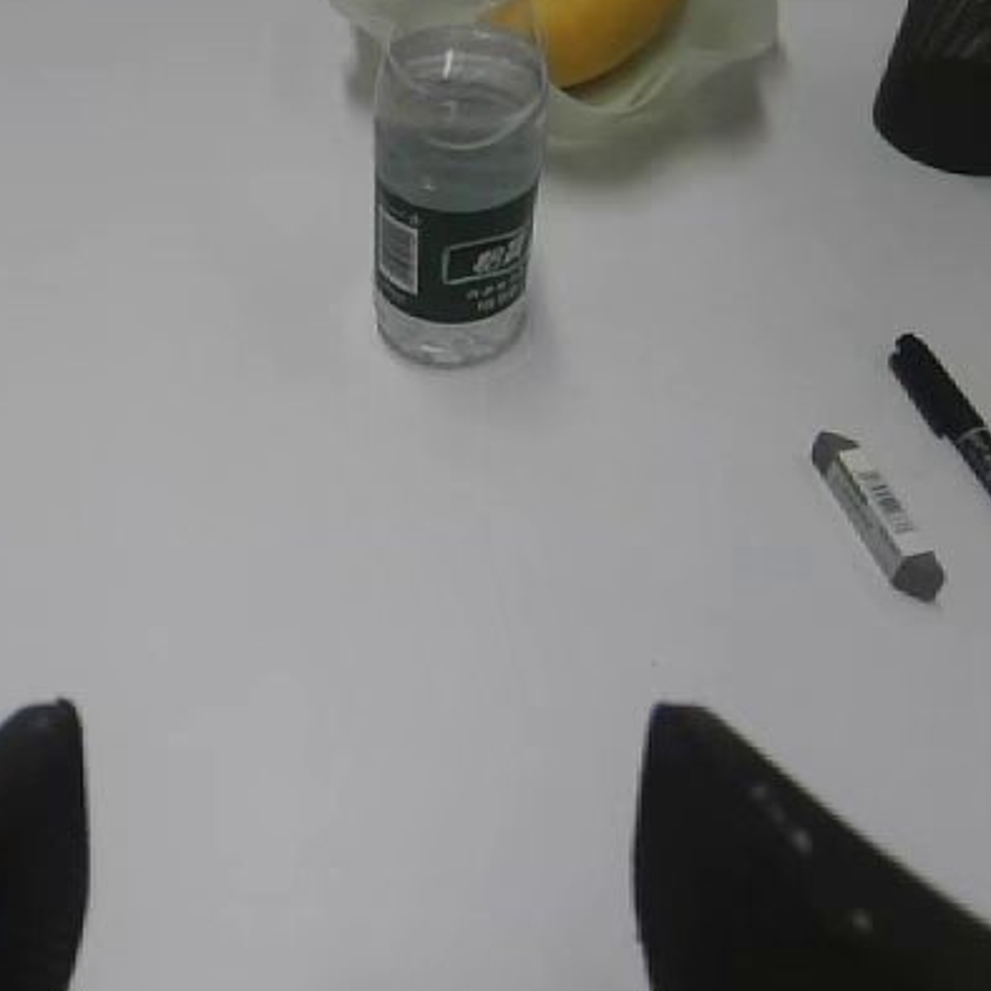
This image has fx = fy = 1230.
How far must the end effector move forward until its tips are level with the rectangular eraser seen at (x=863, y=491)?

28.2cm

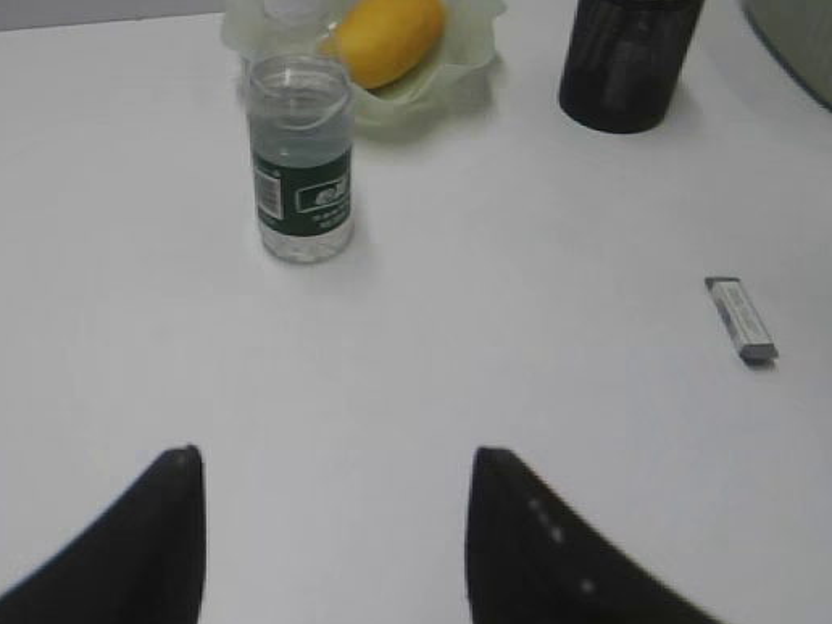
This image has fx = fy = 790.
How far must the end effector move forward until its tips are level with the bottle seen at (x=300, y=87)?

31.7cm

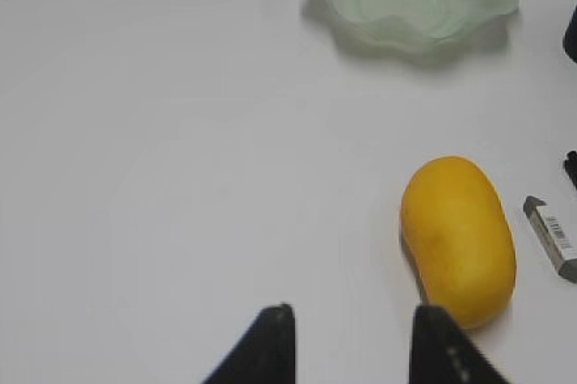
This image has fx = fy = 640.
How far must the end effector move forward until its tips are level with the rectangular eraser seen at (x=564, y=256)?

27.3cm

